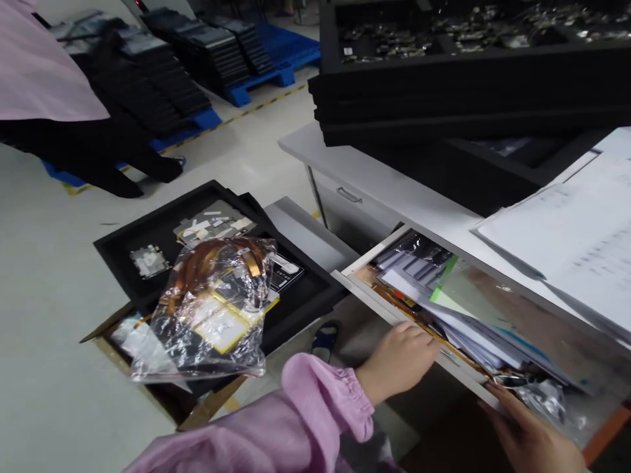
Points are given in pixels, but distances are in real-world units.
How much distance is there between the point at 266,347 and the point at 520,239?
0.47m

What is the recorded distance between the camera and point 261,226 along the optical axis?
17.26 inches

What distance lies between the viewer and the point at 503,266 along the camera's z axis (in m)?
0.29

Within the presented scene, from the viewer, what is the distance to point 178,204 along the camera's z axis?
0.49 m

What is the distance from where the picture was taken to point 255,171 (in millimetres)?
1832

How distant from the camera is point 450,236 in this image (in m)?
0.33

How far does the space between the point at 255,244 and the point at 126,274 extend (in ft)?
0.89

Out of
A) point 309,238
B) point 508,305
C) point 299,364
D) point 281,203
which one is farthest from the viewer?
point 281,203

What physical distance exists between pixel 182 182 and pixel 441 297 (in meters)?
1.78

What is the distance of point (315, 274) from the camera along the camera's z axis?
1.230 ft

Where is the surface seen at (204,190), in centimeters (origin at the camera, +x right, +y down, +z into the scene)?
(-24.7, -13.7, 49.0)

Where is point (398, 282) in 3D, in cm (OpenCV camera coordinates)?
(17.6, 12.8, 42.7)

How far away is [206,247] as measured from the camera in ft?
1.30

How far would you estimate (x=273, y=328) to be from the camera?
1.139ft

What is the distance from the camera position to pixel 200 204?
0.49m

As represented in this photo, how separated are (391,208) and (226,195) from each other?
0.36 m

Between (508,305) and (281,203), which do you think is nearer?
(508,305)

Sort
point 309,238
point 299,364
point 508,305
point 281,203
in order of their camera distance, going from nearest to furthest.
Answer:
point 299,364 → point 508,305 → point 309,238 → point 281,203

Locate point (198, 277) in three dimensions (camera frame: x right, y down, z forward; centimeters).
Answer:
(-21.3, 10.0, 40.2)

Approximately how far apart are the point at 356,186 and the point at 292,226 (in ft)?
0.73

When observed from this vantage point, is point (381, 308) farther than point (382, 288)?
No

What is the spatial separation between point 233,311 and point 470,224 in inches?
17.32
